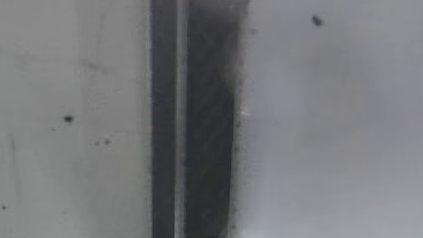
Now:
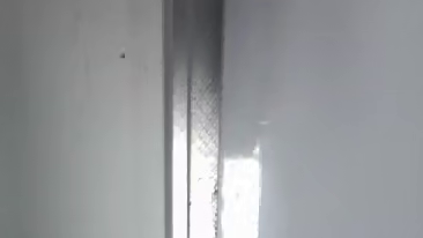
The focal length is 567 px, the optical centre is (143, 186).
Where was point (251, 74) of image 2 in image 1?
[321, 140]
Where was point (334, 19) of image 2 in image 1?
out of view
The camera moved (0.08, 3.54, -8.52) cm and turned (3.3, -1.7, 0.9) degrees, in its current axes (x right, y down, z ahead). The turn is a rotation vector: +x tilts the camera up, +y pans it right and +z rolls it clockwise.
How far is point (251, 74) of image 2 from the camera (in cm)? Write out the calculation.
Match in image 1: (321, 140)
Lens distortion: small
Without the rotation = (321, 140) rotated by (-3.3, 1.7, -0.9) degrees = (339, 170)
Parallax in y = 170 - 74 = 96 px
Pixels from centre = 170 - 186 = -16 px
Depth = (focal length * move down - pixels from centre * move ahead) / parallax = (567 * 3.54 - (-16) * (-8.52)) / 96 = (2007.18 - 136.32) / 96 = 1870.86 / 96 = 19.5 cm
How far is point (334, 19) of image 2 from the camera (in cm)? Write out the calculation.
Match in image 1: out of view, so can't triangulate
Depth ≈ 18.9 cm
